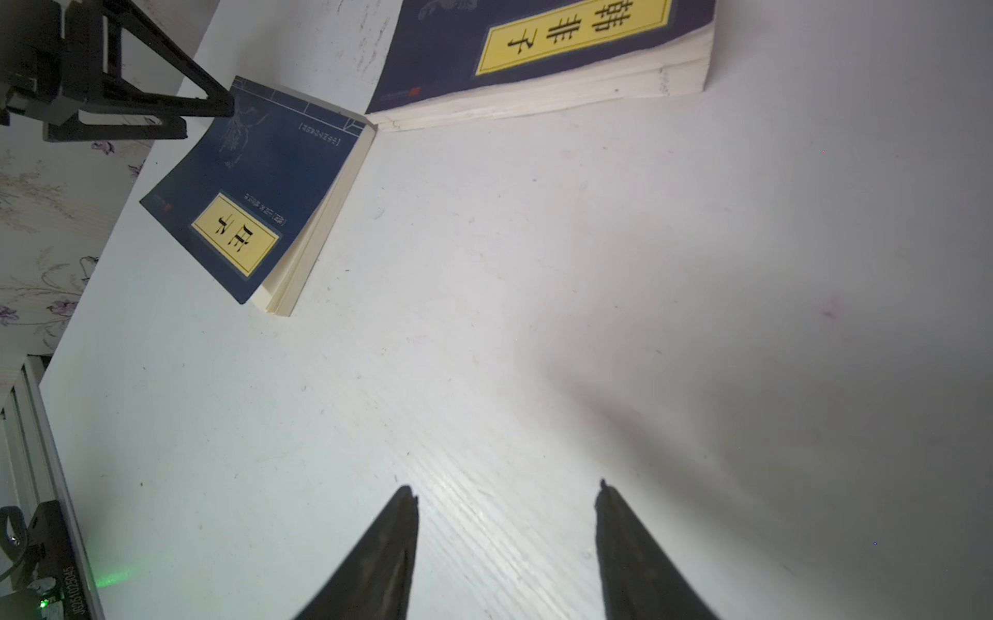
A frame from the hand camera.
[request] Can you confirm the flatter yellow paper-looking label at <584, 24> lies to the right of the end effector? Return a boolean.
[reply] true
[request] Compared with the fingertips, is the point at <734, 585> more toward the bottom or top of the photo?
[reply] bottom
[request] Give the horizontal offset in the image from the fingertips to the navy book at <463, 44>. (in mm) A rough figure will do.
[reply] 20 millimetres to the left
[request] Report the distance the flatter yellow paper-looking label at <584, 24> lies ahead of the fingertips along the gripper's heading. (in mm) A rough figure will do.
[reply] 139 millimetres
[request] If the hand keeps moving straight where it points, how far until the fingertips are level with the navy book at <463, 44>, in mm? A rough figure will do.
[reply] 178 millimetres
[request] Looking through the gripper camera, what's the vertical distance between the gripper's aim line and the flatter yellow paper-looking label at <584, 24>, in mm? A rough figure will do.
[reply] 126 millimetres up
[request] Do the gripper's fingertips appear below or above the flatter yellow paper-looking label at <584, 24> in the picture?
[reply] below
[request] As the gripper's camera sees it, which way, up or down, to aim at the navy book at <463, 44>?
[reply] up
